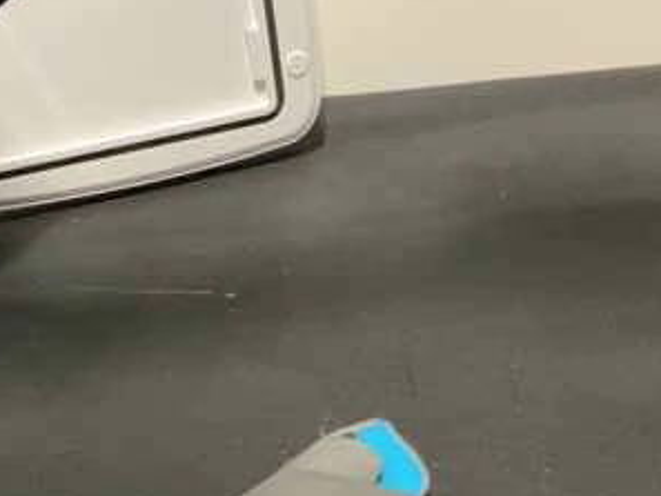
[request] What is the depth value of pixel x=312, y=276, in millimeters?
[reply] 499
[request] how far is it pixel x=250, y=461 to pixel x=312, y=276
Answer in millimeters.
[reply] 160
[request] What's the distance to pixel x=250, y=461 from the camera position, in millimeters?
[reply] 352
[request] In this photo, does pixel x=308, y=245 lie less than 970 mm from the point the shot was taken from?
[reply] Yes.
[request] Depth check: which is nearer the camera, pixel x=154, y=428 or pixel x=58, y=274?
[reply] pixel x=154, y=428
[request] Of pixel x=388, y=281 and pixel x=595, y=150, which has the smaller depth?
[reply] pixel x=388, y=281
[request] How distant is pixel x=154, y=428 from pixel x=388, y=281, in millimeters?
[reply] 150
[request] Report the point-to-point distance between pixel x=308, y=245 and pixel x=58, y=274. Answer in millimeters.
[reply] 139
